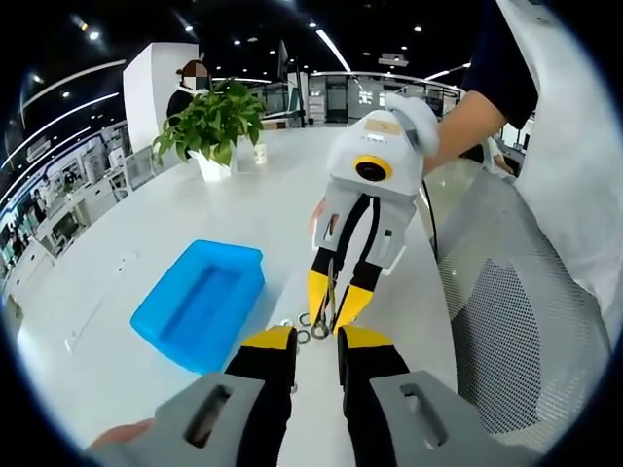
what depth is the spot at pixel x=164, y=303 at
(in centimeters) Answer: 20.8 cm
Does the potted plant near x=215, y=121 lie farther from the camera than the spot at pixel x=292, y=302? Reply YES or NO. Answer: YES
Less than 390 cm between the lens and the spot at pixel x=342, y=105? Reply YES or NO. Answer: NO
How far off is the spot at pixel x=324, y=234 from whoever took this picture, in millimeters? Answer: 178 mm
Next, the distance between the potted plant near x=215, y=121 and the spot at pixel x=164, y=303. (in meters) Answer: 0.466 m
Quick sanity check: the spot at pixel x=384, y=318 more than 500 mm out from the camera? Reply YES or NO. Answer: NO
